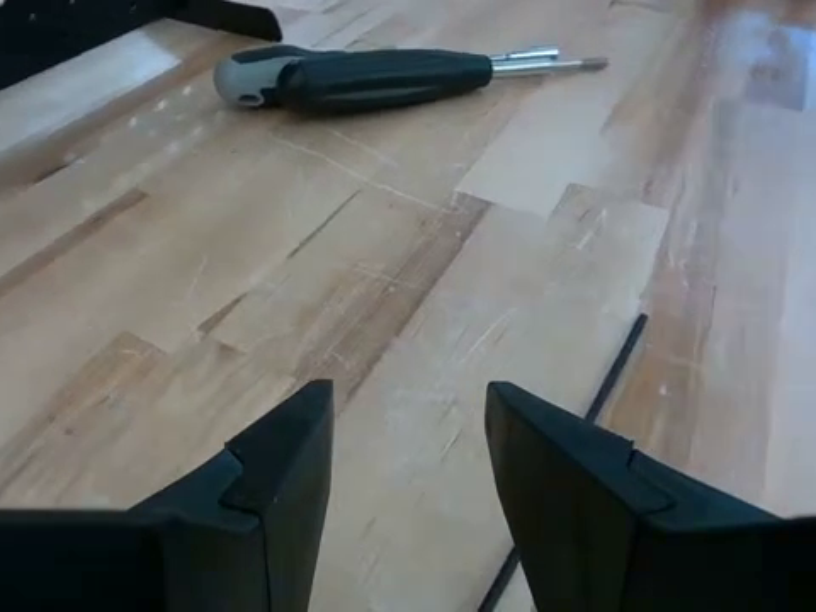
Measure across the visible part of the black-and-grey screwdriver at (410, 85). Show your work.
Actual span ~ 2.8 cm
Edge pixels: (410, 50), (410, 105)
Apparent span = 105 - 50 = 55 px
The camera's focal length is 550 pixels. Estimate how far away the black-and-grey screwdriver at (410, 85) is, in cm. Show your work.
Distance from the camera = focal length * actual span / apparent span = 550 * 2.8 / 55 = 28.0 cm
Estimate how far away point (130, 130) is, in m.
0.298
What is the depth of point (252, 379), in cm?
18.1
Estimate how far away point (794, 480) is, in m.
0.152
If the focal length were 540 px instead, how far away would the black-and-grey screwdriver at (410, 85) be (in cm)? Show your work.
Distance from the camera = focal length * actual span / apparent span = 540 * 2.8 / 55 = 27.5 cm
